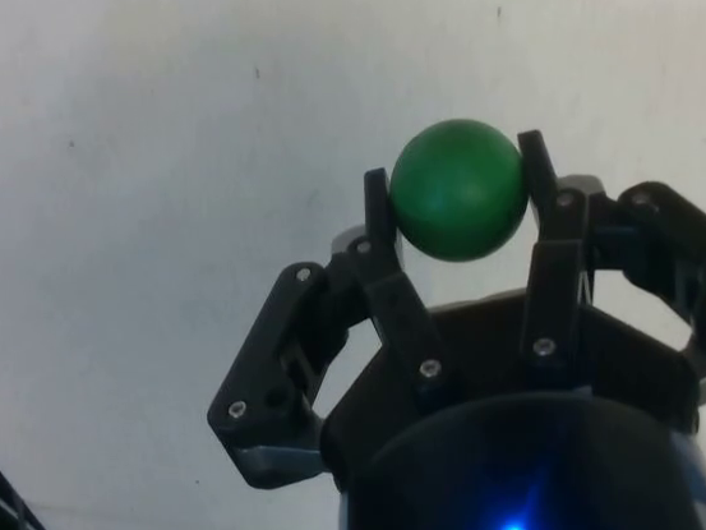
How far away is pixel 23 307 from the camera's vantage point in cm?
52.0

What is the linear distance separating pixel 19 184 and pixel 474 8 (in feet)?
0.898

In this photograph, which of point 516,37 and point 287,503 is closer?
point 516,37

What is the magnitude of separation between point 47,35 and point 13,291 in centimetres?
18.5

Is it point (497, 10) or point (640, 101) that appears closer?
point (497, 10)

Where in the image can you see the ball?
(458, 188)

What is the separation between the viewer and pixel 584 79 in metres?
0.412

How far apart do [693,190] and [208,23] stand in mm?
288

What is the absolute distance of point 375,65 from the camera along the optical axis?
40.8 cm

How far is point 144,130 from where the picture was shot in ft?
1.425

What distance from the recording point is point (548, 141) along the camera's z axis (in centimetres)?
43.5

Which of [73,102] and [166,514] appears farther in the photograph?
[166,514]

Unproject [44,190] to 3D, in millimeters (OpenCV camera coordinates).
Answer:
(-180, -43, 460)

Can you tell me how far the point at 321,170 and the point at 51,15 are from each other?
157 mm

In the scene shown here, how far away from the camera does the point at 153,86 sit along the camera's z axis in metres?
0.418

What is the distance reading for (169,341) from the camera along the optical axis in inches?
21.30

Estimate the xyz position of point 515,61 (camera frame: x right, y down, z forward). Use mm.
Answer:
(84, -105, 406)

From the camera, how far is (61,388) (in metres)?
0.572
